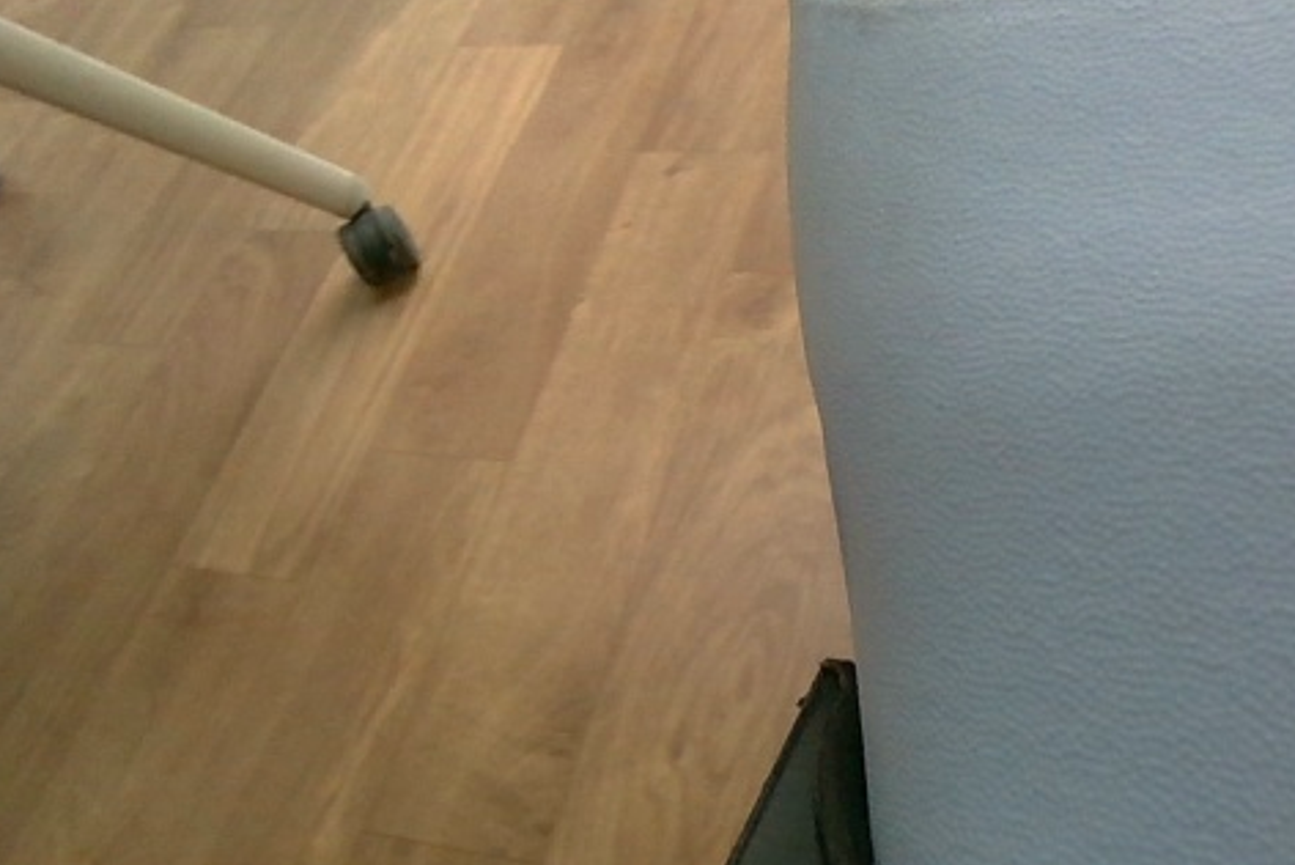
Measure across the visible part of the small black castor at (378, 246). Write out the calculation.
Physical span ≈ 6.2 cm
Edge pixels: (362, 213), (399, 287)
Span in the image = sqrt((399 - 362)^2 + (287 - 213)^2) = 83 px
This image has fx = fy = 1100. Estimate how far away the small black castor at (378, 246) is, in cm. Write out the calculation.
Depth = focal length * physical span / span in the image = 1100 * 6.2 / 83 = 82.2 cm
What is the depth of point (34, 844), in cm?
62.8
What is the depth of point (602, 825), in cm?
56.1
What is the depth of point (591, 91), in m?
0.92
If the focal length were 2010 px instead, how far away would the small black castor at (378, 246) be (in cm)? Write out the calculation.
Depth = focal length * physical span / span in the image = 2010 * 6.2 / 83 = 150.1 cm
